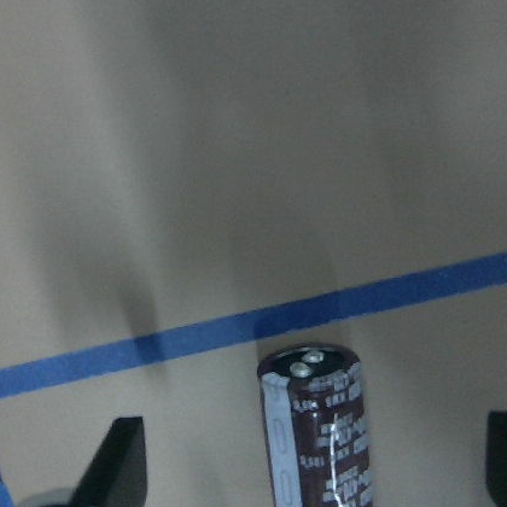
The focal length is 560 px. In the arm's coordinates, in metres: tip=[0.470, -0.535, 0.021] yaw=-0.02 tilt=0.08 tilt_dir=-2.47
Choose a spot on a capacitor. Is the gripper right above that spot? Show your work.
Capacitor: pixel (316, 432)
Where the gripper would land: (310, 427)
Offset right in the picture ≈ 0.002 m
Offset up in the picture ≈ 0.003 m
Picture right, in the arm's axes = (cos(yaw), sin(yaw)) = (cos(-0.02), sin(-0.02)) = (1.000, -0.020)
Picture up, in the arm's axes = (-sin(yaw), cos(yaw)) = (0.020, 1.000)
Move = offset right × picture right + offset up × picture up = 0.002 × (1.000, -0.020) + 0.003 × (0.020, 1.000) = (0.002, 0.003) m
Target = tip + move = (0.470, -0.535) + (0.002, 0.003) = (0.472, -0.532) m
Length of the move = √(0.002² + 0.003²) = 0.004 m
Lined up (within 0.02 m)? 0.004 < 0.02, so yes
